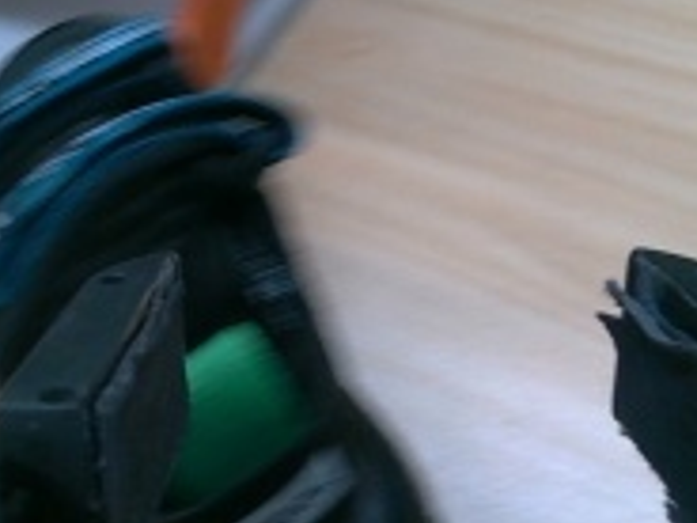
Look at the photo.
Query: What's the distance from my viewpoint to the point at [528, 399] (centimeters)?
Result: about 21.4cm
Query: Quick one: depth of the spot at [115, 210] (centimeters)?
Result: about 16.8cm
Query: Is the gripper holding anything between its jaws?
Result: No, nothing is held between them.
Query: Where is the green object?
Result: The green object is inside the open black and blue fabric item.
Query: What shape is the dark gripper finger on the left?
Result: It is blocky, with flat faces and straight edges.
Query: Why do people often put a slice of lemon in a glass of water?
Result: They add it to give the water a fresh, slightly sour taste.
